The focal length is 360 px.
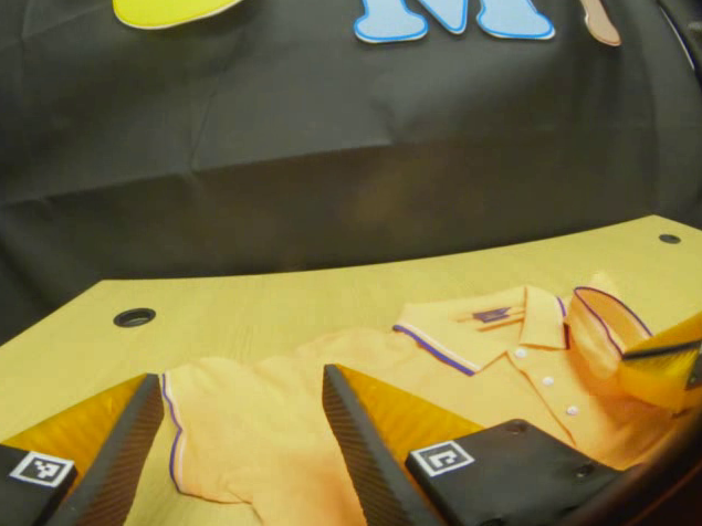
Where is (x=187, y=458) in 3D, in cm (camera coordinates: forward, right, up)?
(18.6, -9.2, -15.4)

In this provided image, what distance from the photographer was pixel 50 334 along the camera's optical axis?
305 mm

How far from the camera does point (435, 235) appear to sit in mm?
550

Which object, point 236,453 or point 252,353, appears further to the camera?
point 252,353

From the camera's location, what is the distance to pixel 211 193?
0.493 m

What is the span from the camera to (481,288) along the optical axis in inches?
17.21

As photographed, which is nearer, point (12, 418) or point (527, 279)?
point (12, 418)

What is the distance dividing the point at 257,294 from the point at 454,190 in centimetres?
34.1

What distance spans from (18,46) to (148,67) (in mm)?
347

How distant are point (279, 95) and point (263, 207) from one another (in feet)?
0.634

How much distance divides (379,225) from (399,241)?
0.043 meters

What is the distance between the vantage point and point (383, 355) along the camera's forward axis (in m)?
0.311

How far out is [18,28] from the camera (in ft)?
1.000

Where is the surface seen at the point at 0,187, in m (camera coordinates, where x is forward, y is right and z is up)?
(0.427, -0.682, 0.153)

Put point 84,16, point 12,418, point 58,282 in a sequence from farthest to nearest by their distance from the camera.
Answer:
point 58,282
point 84,16
point 12,418

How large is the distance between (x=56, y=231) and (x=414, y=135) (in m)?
0.653

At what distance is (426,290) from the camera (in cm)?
44.9

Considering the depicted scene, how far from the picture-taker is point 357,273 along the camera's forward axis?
1.696 ft

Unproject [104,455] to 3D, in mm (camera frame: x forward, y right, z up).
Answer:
(68, -61, -67)

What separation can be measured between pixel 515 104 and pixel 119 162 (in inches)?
26.17

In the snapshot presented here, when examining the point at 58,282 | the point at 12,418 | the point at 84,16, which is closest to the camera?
the point at 12,418

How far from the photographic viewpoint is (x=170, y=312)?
0.396 metres

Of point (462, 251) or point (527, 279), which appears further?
point (462, 251)
